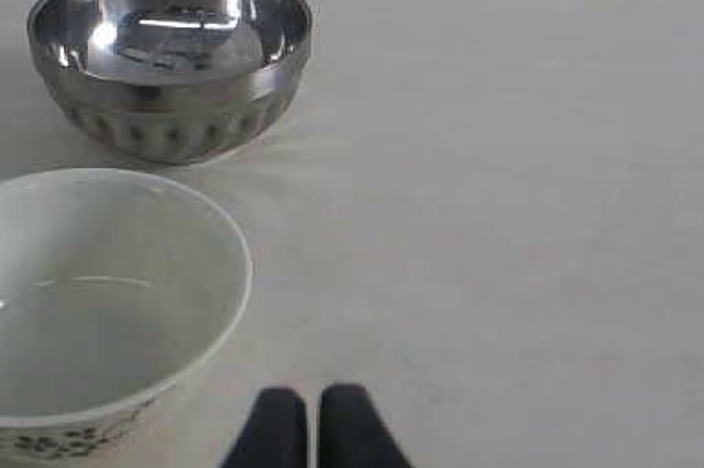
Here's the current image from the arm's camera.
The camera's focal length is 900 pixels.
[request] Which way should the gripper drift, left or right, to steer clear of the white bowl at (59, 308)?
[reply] right
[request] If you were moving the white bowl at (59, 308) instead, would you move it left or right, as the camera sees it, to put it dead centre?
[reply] right
